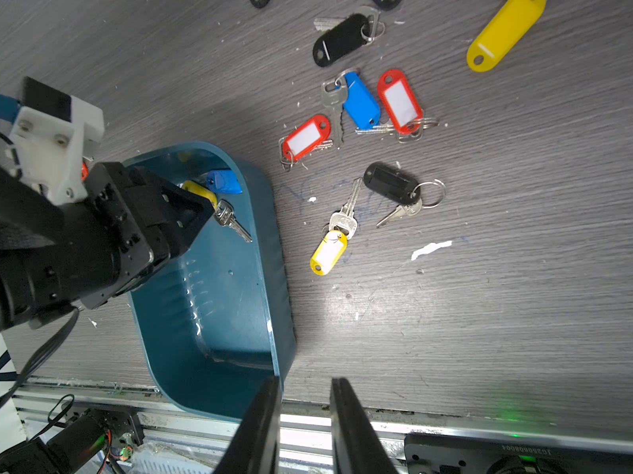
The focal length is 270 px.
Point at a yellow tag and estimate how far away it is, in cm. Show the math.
Location: (480, 63)
Edge pixels: (491, 20), (517, 41)
Span in the image = √((517 - 491)² + (41 - 20)²) = 33 px
Actual span ≈ 2.2 cm
Depth = focal length × actual span / span in the image = 270 × 2.2 / 33 = 18.0 cm
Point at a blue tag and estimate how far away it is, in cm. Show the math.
Location: (362, 106)
Edge pixels: (347, 85), (375, 125)
Span in the image = √((375 - 347)² + (125 - 85)²) = 49 px
Actual span ≈ 3.8 cm
Depth = focal length × actual span / span in the image = 270 × 3.8 / 49 = 20.9 cm
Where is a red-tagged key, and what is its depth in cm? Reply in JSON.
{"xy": [396, 94], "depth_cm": 21.0}
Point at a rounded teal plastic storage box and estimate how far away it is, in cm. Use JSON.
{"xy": [211, 311], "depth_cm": 32.8}
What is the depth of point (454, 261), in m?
0.223
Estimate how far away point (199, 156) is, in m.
0.232
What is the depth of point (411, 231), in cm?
23.1
